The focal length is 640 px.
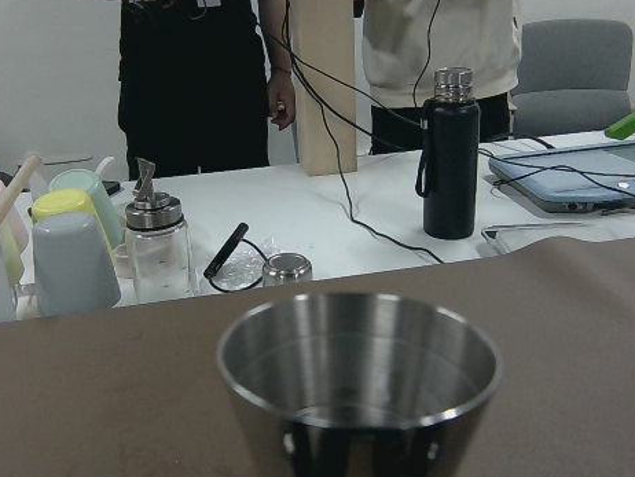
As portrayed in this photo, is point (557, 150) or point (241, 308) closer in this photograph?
point (241, 308)

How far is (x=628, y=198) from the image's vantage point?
939mm

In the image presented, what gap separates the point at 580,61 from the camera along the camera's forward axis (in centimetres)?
228.5

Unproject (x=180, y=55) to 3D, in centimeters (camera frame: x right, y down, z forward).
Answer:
(-31.2, -41.7, 143.4)

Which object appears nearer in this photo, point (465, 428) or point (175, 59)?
point (465, 428)

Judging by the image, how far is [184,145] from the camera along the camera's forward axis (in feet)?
4.985

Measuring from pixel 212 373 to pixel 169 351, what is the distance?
4.4 centimetres

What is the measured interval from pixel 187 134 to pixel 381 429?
1.405 m

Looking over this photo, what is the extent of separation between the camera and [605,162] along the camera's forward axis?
1.069 metres

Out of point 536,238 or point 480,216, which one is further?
point 480,216

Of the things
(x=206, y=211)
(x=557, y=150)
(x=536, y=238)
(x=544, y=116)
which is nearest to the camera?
(x=536, y=238)

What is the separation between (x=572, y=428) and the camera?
1.261ft

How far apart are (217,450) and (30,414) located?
5.13 inches

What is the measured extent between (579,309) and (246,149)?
1.169 meters

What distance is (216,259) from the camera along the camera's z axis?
77.9 centimetres

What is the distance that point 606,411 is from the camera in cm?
39.8

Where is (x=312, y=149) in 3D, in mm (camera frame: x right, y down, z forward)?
(-9, -161, 1147)

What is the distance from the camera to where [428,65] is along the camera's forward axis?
1.415m

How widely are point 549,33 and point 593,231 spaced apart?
1.665 m

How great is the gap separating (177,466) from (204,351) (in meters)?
0.115

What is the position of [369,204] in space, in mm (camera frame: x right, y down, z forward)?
(82, -55, 1029)

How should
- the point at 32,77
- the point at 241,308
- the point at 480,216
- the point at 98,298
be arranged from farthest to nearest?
the point at 32,77 → the point at 480,216 → the point at 98,298 → the point at 241,308

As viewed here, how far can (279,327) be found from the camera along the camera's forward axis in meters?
0.226
